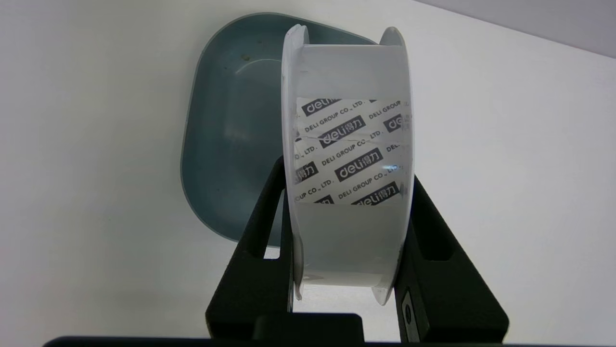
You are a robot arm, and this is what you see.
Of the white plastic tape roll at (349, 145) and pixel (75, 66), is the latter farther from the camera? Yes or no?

yes

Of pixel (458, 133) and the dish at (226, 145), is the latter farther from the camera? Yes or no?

no

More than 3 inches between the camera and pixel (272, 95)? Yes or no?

yes

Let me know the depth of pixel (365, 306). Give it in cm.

23.1 centimetres

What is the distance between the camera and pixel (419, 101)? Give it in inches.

9.3 inches

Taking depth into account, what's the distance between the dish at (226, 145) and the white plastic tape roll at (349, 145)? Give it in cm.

13.5 centimetres

